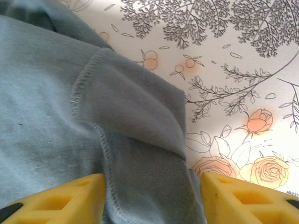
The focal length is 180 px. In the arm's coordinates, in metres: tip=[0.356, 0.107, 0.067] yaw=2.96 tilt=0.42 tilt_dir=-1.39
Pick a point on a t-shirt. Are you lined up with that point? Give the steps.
T-shirt: at (47, 93)
Spot straight below the gripper: (153, 181)
Gap right in the picture: about -0.053 m
Gap up in the picture: about 0.046 m
Picture right, in the arm's axes = (cos(yaw), sin(yaw)) = (cos(2.96), sin(2.96)) = (-0.984, 0.181)
Picture up, in the arm's axes = (-sin(yaw), cos(yaw)) = (-0.181, -0.984)
Move = gap right * picture right + gap up * picture up = -0.053 * (-0.984, 0.181) + 0.046 * (-0.181, -0.984) = (0.044, -0.055) m
Target = tip + move = (0.356, 0.107) + (0.044, -0.055) = (0.400, 0.052) m
Length of the move = sqrt(0.044^2 + (-0.055)^2) = 0.070 m
Lined up (within 0.02 m)? 0.070 >= 0.02, so no
